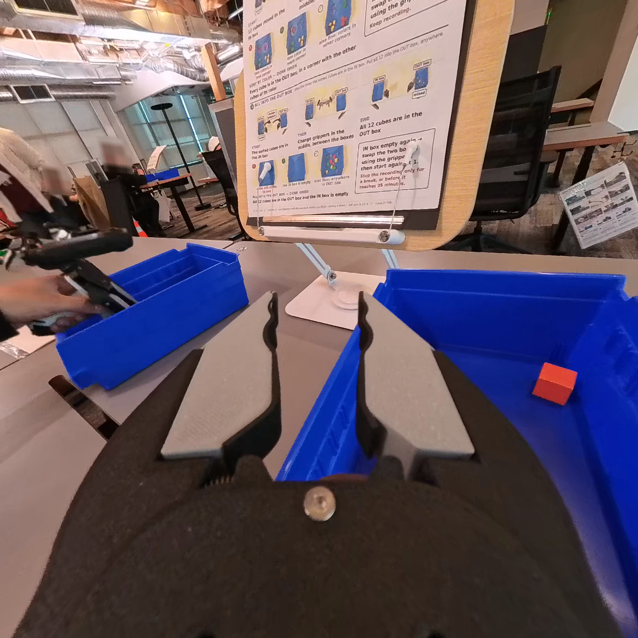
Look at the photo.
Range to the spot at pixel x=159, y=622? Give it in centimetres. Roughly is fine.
I'd say 4 centimetres.
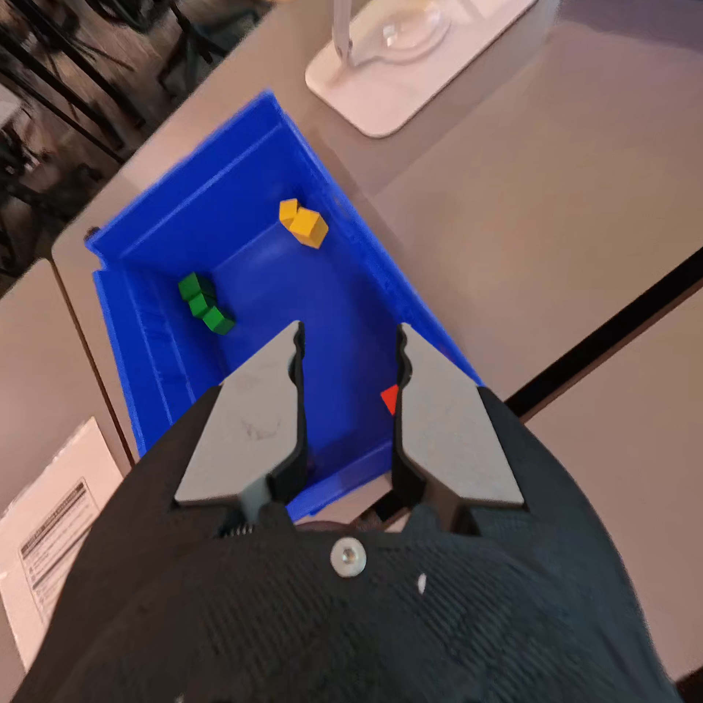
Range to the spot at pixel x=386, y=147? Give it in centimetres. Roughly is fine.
I'd say 31 centimetres.
